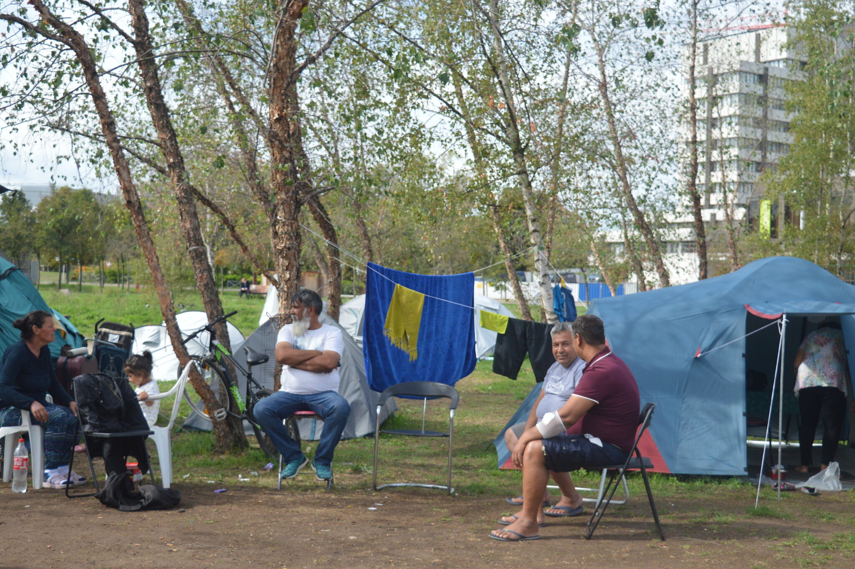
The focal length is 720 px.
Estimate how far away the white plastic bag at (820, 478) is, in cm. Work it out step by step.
Edges: (803, 485), (842, 485)
Actual size ≈ 30.5 cm
Size in the image = 842 − 803 = 39 px
Distance from the camera = focal length × actual size ÷ size in the image = 720 × 30.5 ÷ 39 = 563.1 cm
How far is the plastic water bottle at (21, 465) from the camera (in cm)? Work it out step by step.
Edges: (21, 437), (19, 492)
Actual size ≈ 37.1 cm
Size in the image = √((21 − 19)² + (492 − 437)²) = 55 px
Distance from the camera = focal length × actual size ÷ size in the image = 720 × 37.1 ÷ 55 = 485.7 cm
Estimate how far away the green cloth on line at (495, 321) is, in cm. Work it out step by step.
Edges: (478, 310), (508, 318)
Actual size ≈ 30.8 cm
Size in the image = √((508 − 478)² + (318 − 310)²) = 31 px
Distance from the camera = focal length × actual size ÷ size in the image = 720 × 30.8 ÷ 31 = 715.4 cm
